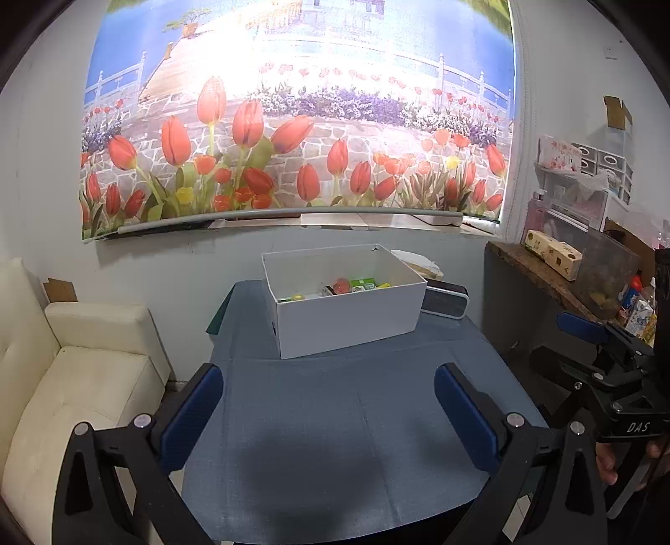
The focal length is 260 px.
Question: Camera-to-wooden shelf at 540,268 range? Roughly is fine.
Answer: 62 cm

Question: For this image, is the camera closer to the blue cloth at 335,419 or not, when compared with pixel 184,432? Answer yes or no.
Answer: No

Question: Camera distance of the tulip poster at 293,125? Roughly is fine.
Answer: 54 cm

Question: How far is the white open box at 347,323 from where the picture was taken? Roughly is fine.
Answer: 44 cm

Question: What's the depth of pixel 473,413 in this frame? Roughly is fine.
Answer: 7 cm

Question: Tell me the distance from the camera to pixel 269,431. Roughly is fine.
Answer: 31 cm

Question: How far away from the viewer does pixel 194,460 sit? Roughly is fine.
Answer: 25 cm

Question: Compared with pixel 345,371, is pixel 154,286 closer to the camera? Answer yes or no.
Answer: No

